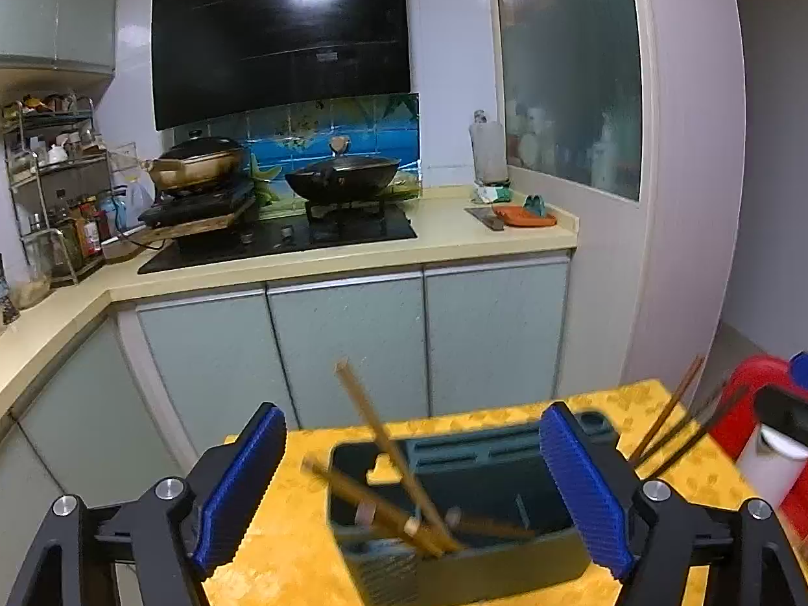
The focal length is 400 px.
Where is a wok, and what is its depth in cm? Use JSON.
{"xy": [336, 179], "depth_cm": 92.0}
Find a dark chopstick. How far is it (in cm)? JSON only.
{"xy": [675, 431], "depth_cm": 22.9}
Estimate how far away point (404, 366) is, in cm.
101.2
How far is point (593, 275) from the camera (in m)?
0.87
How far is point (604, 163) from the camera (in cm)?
77.1
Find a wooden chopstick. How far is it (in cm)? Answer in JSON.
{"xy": [379, 427], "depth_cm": 19.2}
